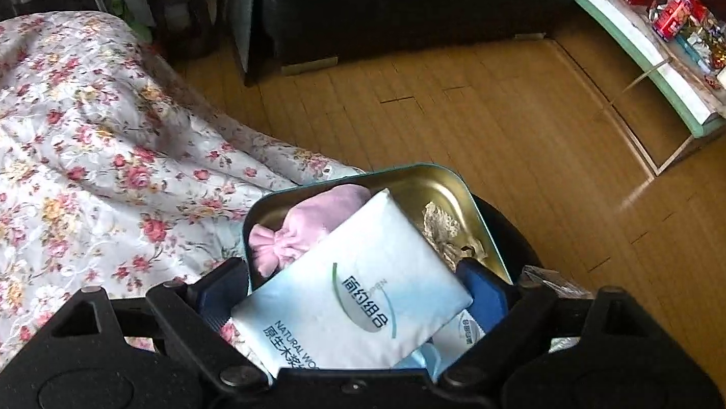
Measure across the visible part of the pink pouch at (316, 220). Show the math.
Physical size ≈ 10.5 cm
Opposite edges: (252, 256), (369, 191)
Size in the image = √((369 - 252)² + (256 - 191)²) = 134 px
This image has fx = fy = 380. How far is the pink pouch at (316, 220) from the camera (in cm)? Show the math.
Distance from the camera = focal length × physical size / size in the image = 380 × 10.5 / 134 = 29.8 cm
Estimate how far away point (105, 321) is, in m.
0.067
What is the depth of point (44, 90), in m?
0.370
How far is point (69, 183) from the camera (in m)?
0.288
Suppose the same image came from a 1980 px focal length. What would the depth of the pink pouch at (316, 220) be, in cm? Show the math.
Distance from the camera = focal length × physical size / size in the image = 1980 × 10.5 / 134 = 155.1 cm
